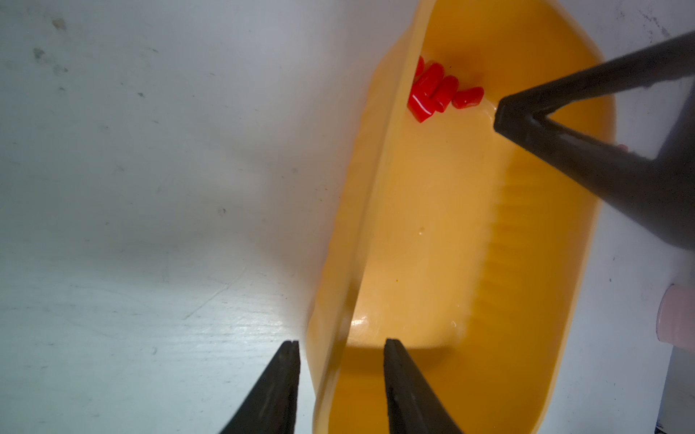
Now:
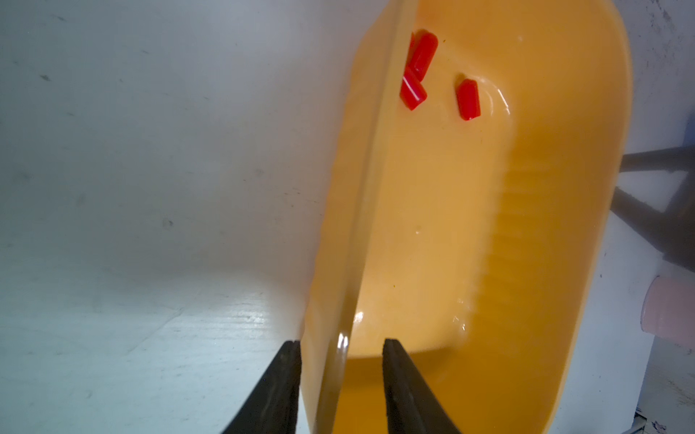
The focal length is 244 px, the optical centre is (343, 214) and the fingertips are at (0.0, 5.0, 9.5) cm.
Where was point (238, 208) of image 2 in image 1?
[275, 200]
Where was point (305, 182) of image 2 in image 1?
[329, 180]
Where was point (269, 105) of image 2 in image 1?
[302, 115]
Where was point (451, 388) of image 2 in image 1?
[450, 386]
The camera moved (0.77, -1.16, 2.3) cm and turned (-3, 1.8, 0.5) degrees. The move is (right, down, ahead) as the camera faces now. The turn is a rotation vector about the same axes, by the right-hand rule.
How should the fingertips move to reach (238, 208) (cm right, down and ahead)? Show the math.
Match in image 1: (275, 200)
Lens distortion: small
Corrected for the turn = (275, 200) rotated by (3, -1.8, -0.5) degrees = (266, 188)
Parallax in x = 266 − 238 = 28 px
Pixels from centre = 266 − 343 = -77 px
Depth = (focal length × move right − pixels from centre × move ahead) ÷ parallax = (244 × 0.77 − (-77) × 2.3) ÷ 28 = (187.88 − (-177.1)) ÷ 28 = 364.98 ÷ 28 = 13.0 cm
Right of the camera = (x − centre x) × depth ÷ focal length = (238 − 343) × 13.0 ÷ 244 = -5.6 cm
Down from the camera = (y − centre y) × depth ÷ focal length = (208 − 214) × 13.0 ÷ 244 = -0.3 cm
From the fingertips = (right, down, depth) − fingertips = (-5.6, -0.3, 13.0) − (0.0, 5.0, 9.5) = (-5.6, -5.3, 3.5) cm
Between the fingers? no
